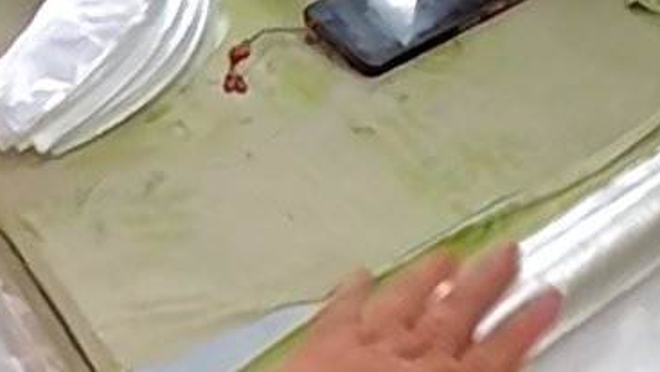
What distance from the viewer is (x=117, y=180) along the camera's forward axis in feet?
2.127

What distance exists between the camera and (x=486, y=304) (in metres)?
0.481

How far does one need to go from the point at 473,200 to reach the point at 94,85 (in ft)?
0.800

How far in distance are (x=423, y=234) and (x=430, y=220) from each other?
0.012 metres

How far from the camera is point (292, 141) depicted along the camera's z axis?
66.1 cm

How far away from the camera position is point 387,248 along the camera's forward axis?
0.583 metres

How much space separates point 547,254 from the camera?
51.1 cm

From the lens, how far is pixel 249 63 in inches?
28.44

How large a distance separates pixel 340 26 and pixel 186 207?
0.578ft

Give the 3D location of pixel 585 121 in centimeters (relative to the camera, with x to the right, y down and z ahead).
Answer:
(15.4, -3.9, 63.9)

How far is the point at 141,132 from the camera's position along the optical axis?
67.7 centimetres

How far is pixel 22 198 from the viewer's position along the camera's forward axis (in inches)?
25.53

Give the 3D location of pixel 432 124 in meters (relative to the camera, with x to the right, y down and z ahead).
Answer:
(0.063, -0.038, 0.662)

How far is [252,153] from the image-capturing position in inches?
25.90

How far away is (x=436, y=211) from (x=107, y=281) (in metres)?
0.183

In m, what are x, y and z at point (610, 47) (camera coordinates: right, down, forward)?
(0.182, -0.090, 0.688)

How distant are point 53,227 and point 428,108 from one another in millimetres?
235

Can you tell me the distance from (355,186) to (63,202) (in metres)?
0.169
